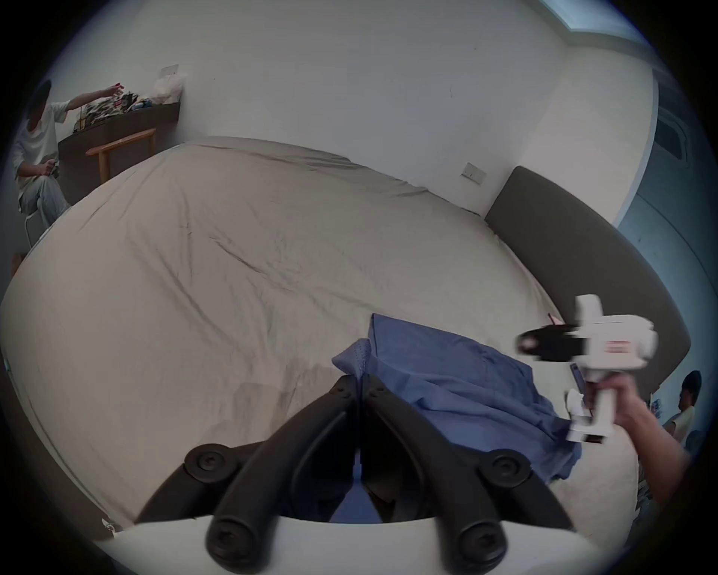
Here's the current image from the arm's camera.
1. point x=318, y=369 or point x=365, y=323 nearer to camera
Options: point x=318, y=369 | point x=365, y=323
point x=318, y=369
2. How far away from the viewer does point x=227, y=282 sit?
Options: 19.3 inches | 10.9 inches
10.9 inches
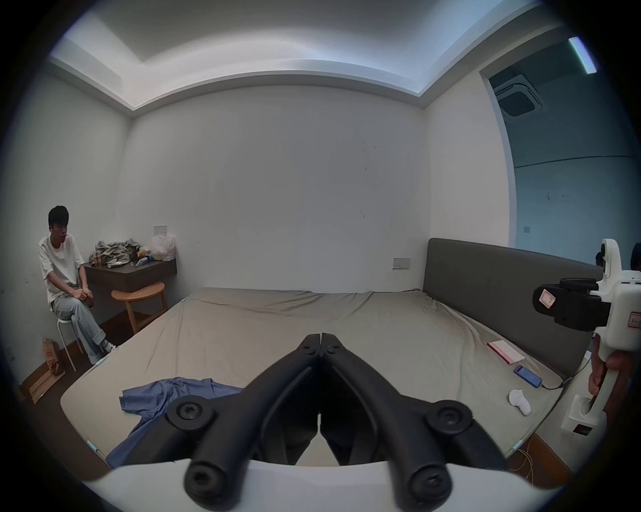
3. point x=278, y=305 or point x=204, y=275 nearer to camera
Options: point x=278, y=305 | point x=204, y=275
point x=278, y=305
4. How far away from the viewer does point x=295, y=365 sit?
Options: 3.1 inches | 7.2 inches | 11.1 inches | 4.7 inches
3.1 inches
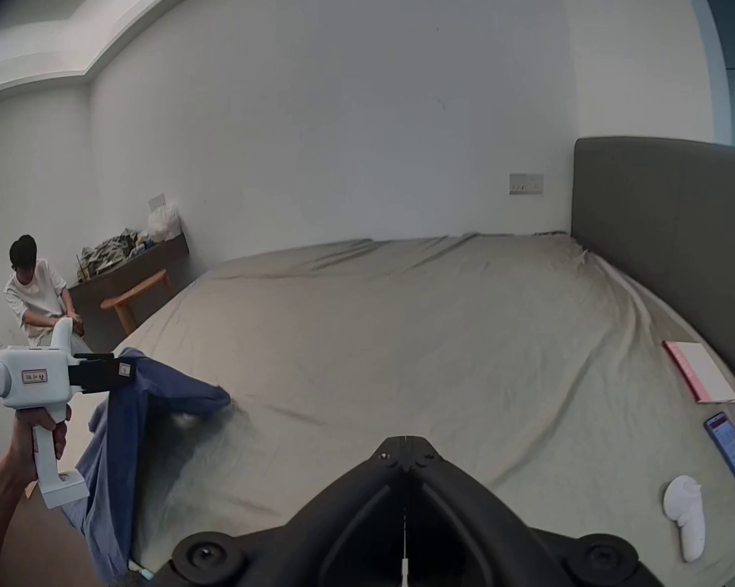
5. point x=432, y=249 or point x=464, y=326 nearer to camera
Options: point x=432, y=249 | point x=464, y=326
point x=464, y=326
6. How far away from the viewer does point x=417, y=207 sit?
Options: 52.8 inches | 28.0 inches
52.8 inches
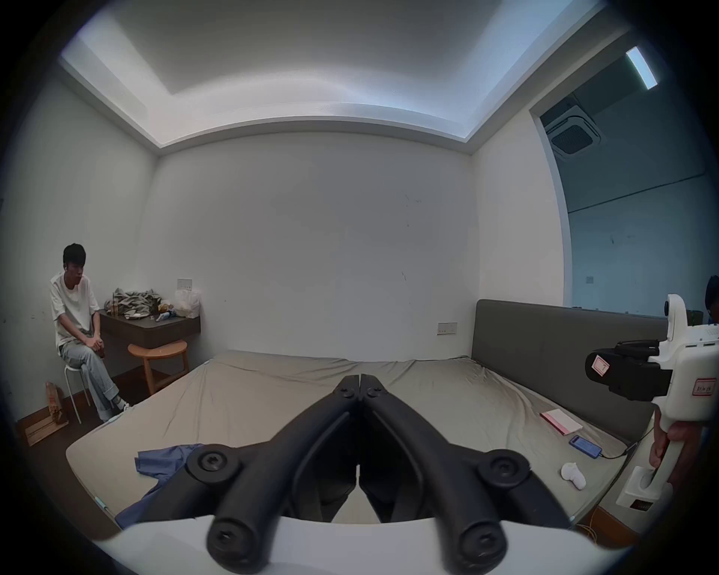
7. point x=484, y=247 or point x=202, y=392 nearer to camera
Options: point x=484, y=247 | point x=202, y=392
point x=202, y=392
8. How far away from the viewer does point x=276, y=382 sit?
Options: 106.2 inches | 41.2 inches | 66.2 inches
41.2 inches
